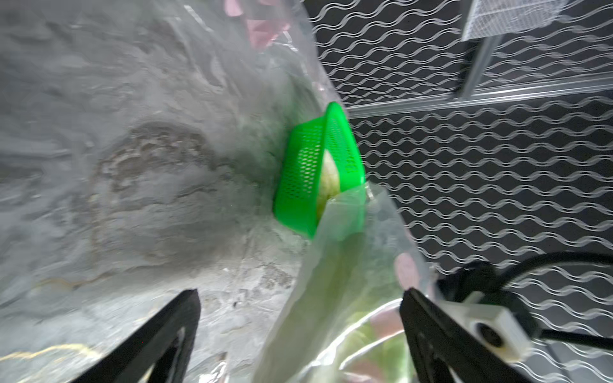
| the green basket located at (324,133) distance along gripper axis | 11.6 inches |
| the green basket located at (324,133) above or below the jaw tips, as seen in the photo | Above |
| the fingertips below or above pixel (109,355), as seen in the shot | Above |
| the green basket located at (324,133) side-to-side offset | Right: 1.5 inches |
